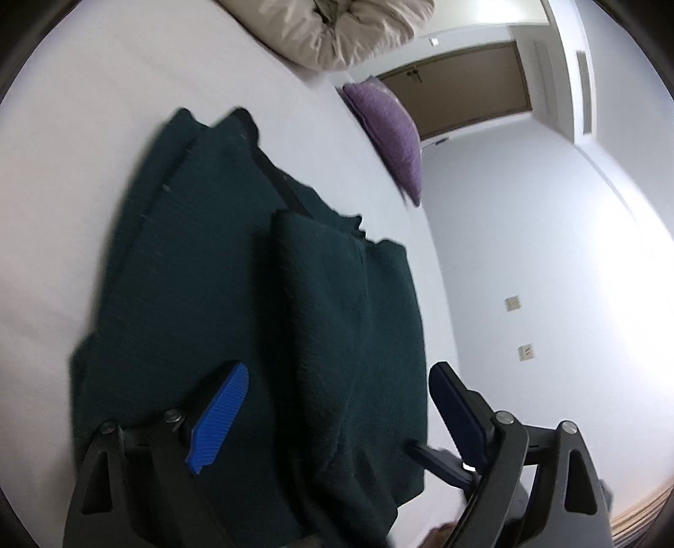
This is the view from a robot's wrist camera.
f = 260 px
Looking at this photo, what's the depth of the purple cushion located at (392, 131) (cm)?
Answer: The depth is 56.9cm.
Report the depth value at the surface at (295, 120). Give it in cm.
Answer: Around 25.4cm.
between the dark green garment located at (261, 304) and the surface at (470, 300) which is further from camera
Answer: The surface at (470, 300) is deeper.
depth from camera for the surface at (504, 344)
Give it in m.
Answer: Maybe 1.251m.
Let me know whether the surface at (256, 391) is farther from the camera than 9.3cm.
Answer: Yes.
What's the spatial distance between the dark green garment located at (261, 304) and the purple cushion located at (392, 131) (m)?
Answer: Around 0.633m.
